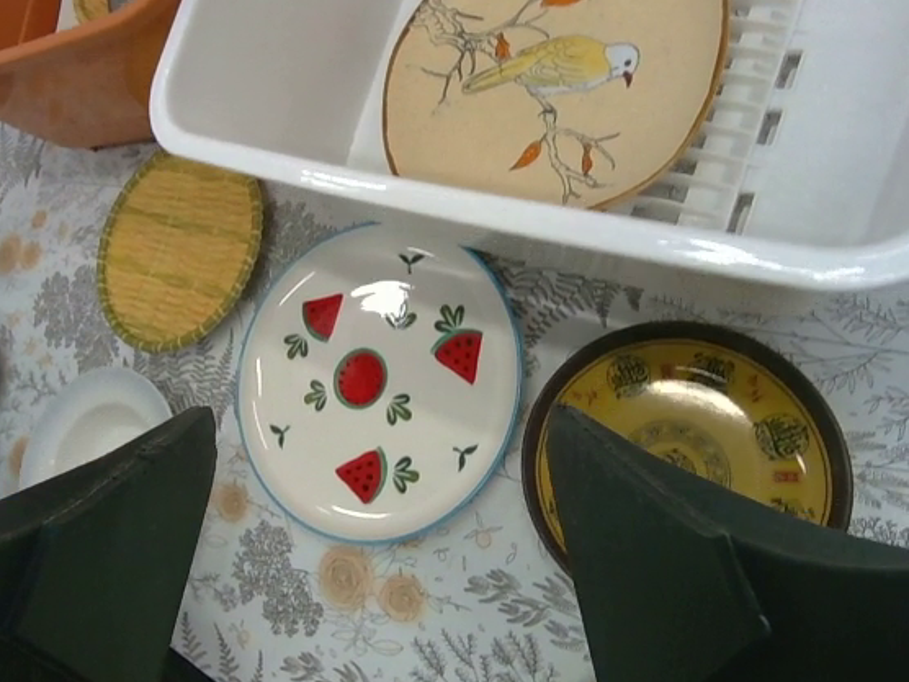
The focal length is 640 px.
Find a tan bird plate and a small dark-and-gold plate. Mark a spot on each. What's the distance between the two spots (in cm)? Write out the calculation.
Tan bird plate: pixel (555, 76), depth ≈ 36.7 cm
Small dark-and-gold plate: pixel (700, 394), depth ≈ 33.1 cm
Offset across the image ≈ 19.1 cm
Depth offset = 36.7 - 33.1 = 3.6 cm
Straight-line distance = √(offset across the image² + depth offset²) = √(19.1² + 3.6²) = 19.4 cm
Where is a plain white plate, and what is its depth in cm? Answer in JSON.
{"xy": [108, 408], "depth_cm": 50.6}
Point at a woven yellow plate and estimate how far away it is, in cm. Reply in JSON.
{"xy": [180, 241], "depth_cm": 53.3}
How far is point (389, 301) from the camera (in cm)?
42.6
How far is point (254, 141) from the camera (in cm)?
37.1
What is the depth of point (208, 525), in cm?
47.1
